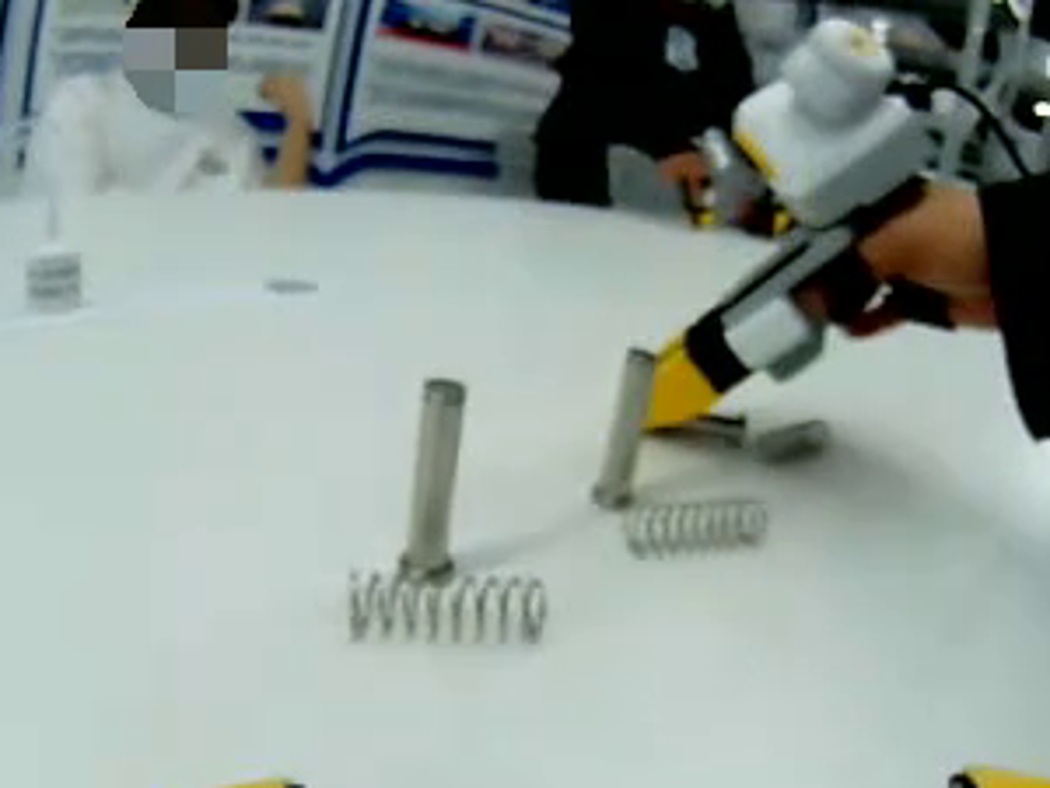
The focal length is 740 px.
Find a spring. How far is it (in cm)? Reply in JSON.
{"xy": [463, 611], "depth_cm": 19.6}
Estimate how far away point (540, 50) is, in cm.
249.6
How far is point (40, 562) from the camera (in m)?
0.163
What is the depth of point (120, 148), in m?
0.972
